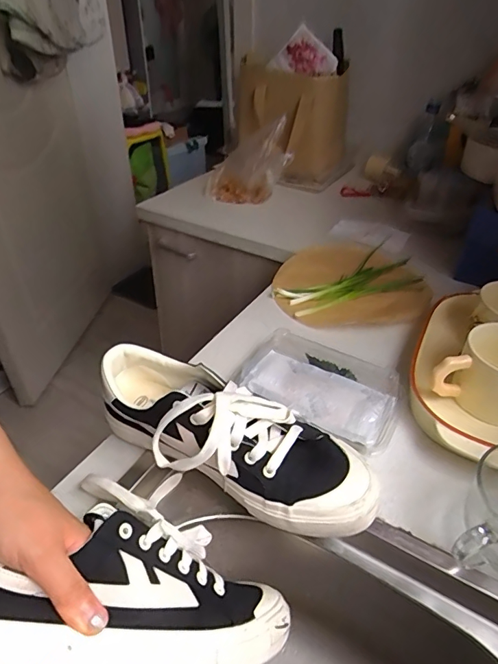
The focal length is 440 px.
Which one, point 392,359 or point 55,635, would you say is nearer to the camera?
point 55,635

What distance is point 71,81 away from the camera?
169.5cm

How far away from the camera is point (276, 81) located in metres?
1.005

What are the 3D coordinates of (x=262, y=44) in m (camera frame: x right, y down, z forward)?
(0.037, -0.803, 1.243)

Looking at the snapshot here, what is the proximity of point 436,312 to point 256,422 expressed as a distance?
0.368m

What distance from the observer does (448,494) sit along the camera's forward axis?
0.416m

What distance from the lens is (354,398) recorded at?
0.490m

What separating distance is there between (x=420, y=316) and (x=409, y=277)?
0.437 ft

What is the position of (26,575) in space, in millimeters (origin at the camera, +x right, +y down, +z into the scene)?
(-140, 153, 279)

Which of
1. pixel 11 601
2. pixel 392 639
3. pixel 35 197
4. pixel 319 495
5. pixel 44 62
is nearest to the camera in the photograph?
pixel 11 601

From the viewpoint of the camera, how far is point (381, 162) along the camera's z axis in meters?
1.130

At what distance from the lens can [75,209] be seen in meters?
1.756

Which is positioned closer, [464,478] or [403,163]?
[464,478]

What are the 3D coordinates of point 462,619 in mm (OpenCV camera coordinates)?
(165, 223, 344)

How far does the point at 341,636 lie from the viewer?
0.440 m

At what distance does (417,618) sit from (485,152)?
708mm

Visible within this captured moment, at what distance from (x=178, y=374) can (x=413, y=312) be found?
352 millimetres

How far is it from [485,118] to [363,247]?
0.331m

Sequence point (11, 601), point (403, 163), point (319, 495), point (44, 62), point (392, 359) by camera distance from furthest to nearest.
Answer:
point (44, 62)
point (403, 163)
point (392, 359)
point (319, 495)
point (11, 601)

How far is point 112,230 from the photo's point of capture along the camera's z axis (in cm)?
196.8

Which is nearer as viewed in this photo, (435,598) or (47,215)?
(435,598)

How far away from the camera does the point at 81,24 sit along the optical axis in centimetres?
140.4

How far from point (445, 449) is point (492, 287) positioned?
0.801 ft
